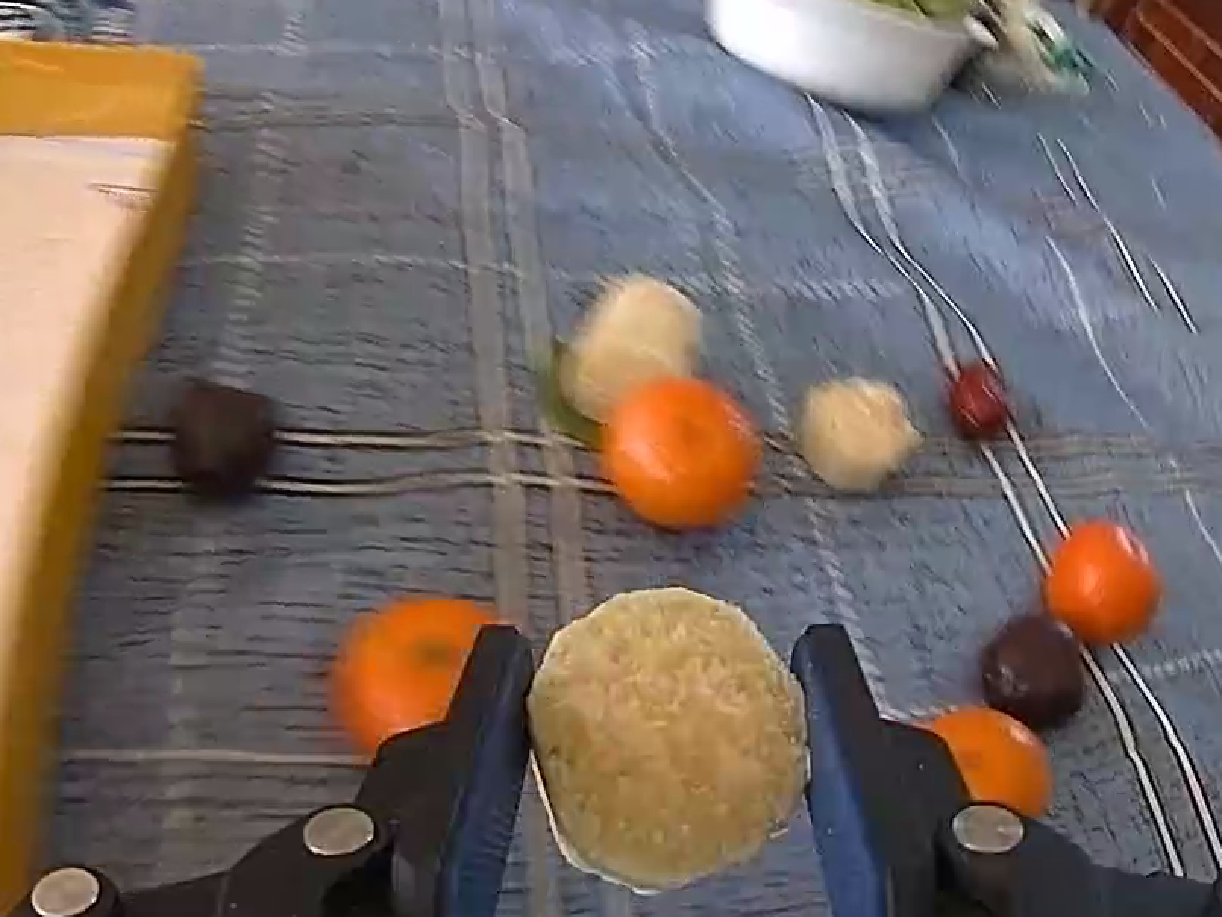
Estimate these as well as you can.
**How distant is the pale yellow fruit at <670, 746> from the bowl at <839, 47>? Answer in a sentence.**
The actual distance between the bowl at <839, 47> and the pale yellow fruit at <670, 746> is close to 34.6 centimetres.

**Find the true width of the pale yellow fruit at <670, 746>. Answer in a sentence.**
The real width of the pale yellow fruit at <670, 746> is roughly 3.4 centimetres.

**Which of these two is further from the camera: the pale yellow fruit at <670, 746>, the bowl at <839, 47>? Answer in a sentence.**
Measured from the camera, the farther of the pale yellow fruit at <670, 746> and the bowl at <839, 47> is the bowl.

